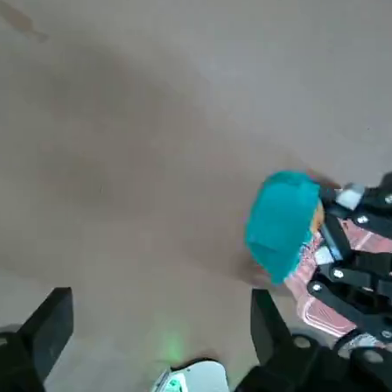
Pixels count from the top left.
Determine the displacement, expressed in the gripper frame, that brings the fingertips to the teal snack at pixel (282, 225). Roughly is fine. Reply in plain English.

To get to the teal snack at pixel (282, 225): 3 inches to the right, 1 inch up and 3 inches forward.

